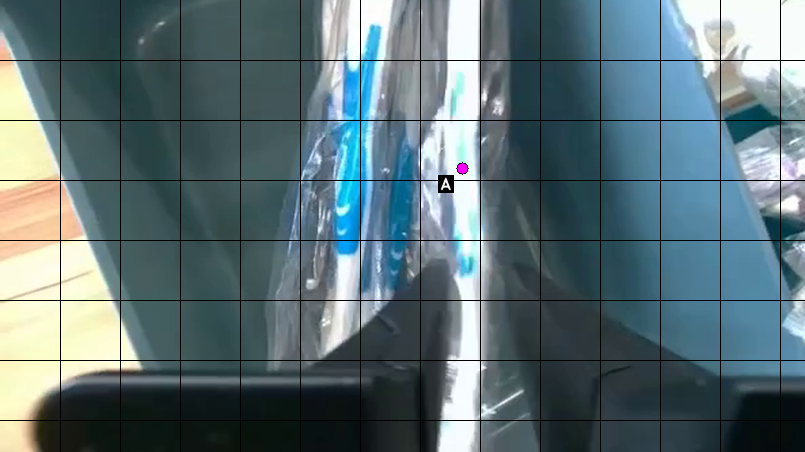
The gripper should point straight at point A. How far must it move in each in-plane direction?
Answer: 0 centimeters to the left, 3 centimeters up
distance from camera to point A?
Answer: 10 centimeters
